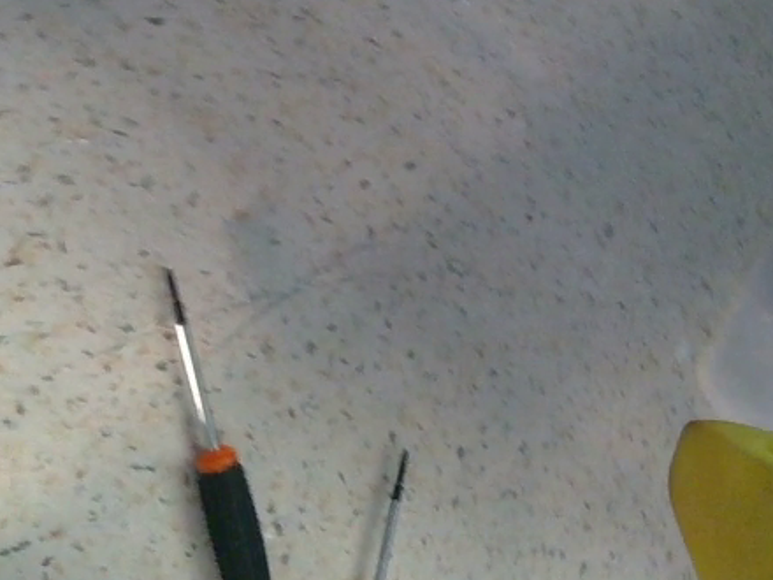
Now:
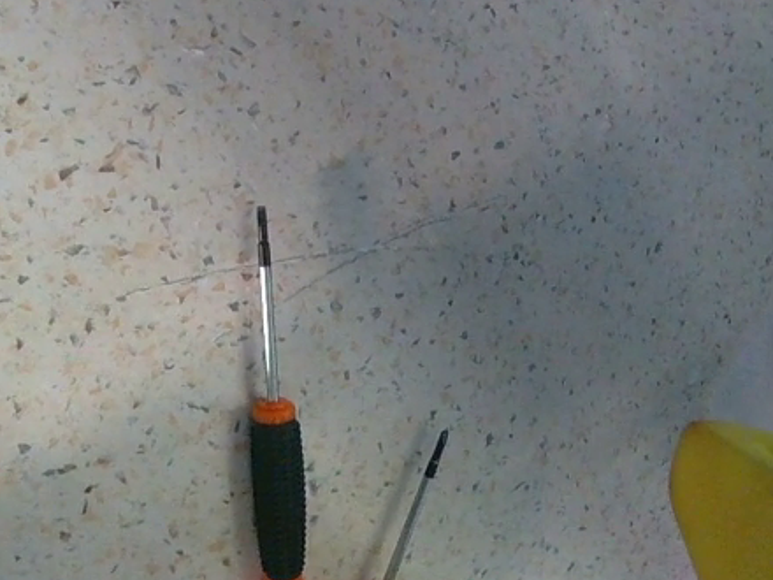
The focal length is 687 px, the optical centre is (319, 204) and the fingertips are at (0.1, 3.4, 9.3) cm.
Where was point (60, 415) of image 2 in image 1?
[6, 496]
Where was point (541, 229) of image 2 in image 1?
[473, 237]
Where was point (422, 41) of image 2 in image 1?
[307, 85]
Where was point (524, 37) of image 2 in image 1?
[415, 60]
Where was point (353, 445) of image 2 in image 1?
[313, 480]
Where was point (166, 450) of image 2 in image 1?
[118, 514]
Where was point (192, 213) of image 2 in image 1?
[104, 287]
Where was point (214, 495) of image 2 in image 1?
[175, 550]
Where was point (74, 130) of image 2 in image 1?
out of view
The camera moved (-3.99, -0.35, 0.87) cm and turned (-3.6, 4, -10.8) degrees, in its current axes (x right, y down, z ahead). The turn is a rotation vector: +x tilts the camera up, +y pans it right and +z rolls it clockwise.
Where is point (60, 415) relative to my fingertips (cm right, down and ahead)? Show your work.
In image 1: (6, 496)
Lens distortion: small
With the camera's turn undone = (6, 496) rotated by (3.6, -4, 10.8) degrees = (-93, 388)
Shift in x = -93 - 60 = -153 px
Pixels from centre = -93 - 319 = -412 px
Depth = (focal length · move right - pixels from centre · move ahead) / shift = (687 · (-3.99) - (-412) · 0.87) / (-153) = (-2741.13 - (-358.44)) / (-153) = -2382.69 / (-153) = 15.6 cm
Right of the camera = (x - centre x) · depth / focal length = (60 - 319) · 15.6 / 687 = -5.9 cm
Down from the camera = (y - centre y) · depth / focal length = (415 - 204) · 15.6 / 687 = 4.8 cm
Offset = (right, down, depth) - fingertips = (-5.9, 4.8, 15.6) - (0.1, 3.4, 9.3) = (-6.0, 1.4, 6.3) cm
Between the fingers? no
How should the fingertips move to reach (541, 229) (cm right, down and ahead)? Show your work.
In image 1: (473, 237)
Lens distortion: small
With the camera's turn undone = (473, 237) rotated by (3.6, -4, 10.8) degrees = (419, 217)
Shift in x = 419 - 541 = -122 px
Pixels from centre = 419 - 319 = 100 px
Depth = (focal length · move right - pixels from centre · move ahead) / shift = (687 · (-3.99) - 100 · 0.87) / (-122) = (-2741.13 - 87) / (-122) = -2828.13 / (-122) = 23.2 cm
Right of the camera = (x - centre x) · depth / focal length = (541 - 319) · 23.2 / 687 = 7.5 cm
Down from the camera = (y - centre y) · depth / focal length = (229 - 204) · 23.2 / 687 = 0.8 cm
Offset = (right, down, depth) - fingertips = (7.5, 0.8, 23.2) - (0.1, 3.4, 9.3) = (7.4, -2.6, 13.9) cm
Between the fingers? no
